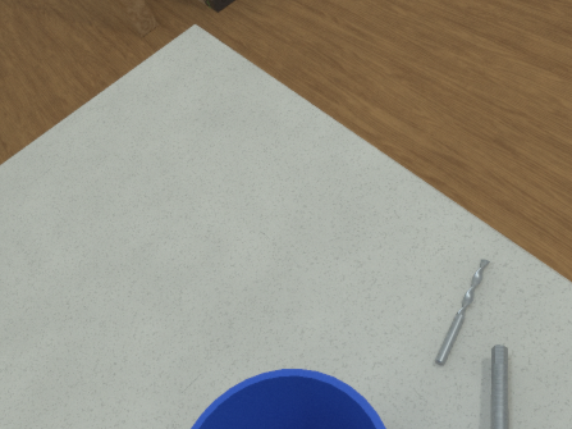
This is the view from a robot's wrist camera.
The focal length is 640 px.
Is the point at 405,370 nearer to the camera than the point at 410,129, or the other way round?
point at 405,370

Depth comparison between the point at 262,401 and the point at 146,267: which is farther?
point at 146,267

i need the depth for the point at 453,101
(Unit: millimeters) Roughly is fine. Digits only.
1307

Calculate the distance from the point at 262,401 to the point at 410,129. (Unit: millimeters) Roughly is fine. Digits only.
1102

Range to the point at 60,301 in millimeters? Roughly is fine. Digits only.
429

